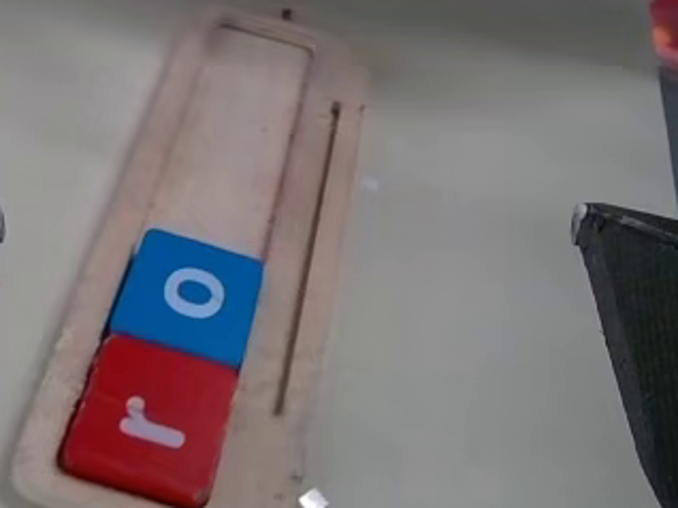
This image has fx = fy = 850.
Which object has the greater depth, the spot at pixel (52, 459) or the spot at pixel (165, 210)? The spot at pixel (165, 210) lies farther out.
How far is it from the spot at pixel (118, 26) over to the spot at pixel (312, 430)? ~5.4 in
I want to know how far the spot at pixel (216, 233) is from the camera. It's roughly 8.4 in from the lens.
Relative to the spot at pixel (295, 459), how far back does the spot at pixel (118, 26) sit? Around 2.5 in deeper.
